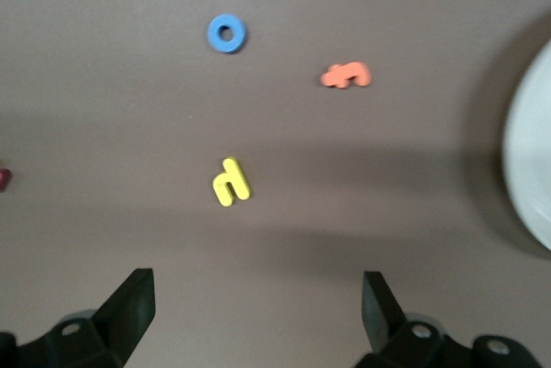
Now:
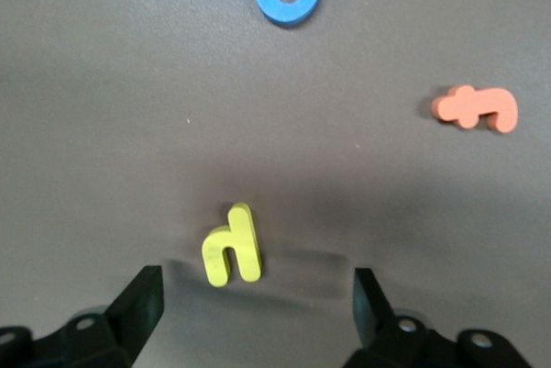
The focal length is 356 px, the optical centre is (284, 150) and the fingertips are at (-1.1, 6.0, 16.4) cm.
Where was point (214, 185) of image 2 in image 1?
[212, 150]
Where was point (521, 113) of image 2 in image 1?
[372, 72]
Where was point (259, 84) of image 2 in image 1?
[224, 88]
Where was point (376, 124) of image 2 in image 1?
[293, 96]
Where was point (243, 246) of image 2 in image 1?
[236, 180]
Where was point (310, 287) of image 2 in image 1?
[280, 197]
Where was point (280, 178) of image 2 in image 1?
[248, 138]
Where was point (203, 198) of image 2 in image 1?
[207, 158]
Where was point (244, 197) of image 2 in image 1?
[231, 153]
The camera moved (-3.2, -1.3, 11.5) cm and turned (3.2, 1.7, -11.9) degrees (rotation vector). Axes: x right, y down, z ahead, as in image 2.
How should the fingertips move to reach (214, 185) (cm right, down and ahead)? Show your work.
In image 1: (212, 150)
Lens distortion: small
With the camera's turn undone = (212, 150) rotated by (-3.2, -1.7, 11.9) degrees = (200, 154)
Disparity in y = 154 - 185 = -31 px
Pixels from centre = 154 - 150 = 4 px
Depth = (focal length × move down - pixels from centre × move ahead) / disparity = (356 × (-1.3) - 4 × 11.5) / (-31) = (-462.8 - 46) / (-31) = -508.8 / (-31) = 16.4 cm
Right of the camera = (x - centre x) × depth / focal length = (214 - 284) × 16.4 / 356 = -3.2 cm
Down from the camera = (y - centre y) × depth / focal length = (185 - 150) × 16.4 / 356 = 1.6 cm
From the fingertips = (right, down, depth) - fingertips = (-3.2, 1.6, 16.4) - (-1.1, 6.0, 16.4) = (-2.1, -4.4, 0.0) cm
Between the fingers? no
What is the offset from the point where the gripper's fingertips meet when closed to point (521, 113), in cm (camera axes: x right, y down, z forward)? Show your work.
In image 1: (372, 72)
Lens distortion: small
With the camera's turn undone = (372, 72) rotated by (-3.2, -1.7, 11.9) degrees = (372, 111)
Disparity in x = 372 - 521 = -149 px
Pixels from centre = 372 - 284 = 88 px
Depth = (focal length × move right - pixels from centre × move ahead) / disparity = (356 × (-3.2) - 88 × 11.5) / (-149) = (-1139.2 - 1012) / (-149) = -2151.2 / (-149) = 14.4 cm
Right of the camera = (x - centre x) × depth / focal length = (521 - 284) × 14.4 / 356 = 9.6 cm
Down from the camera = (y - centre y) × depth / focal length = (113 - 150) × 14.4 / 356 = -1.5 cm
From the fingertips = (right, down, depth) - fingertips = (9.6, -1.5, 14.4) - (-1.1, 6.0, 16.4) = (10.7, -7.5, -2.0) cm
Between the fingers? no
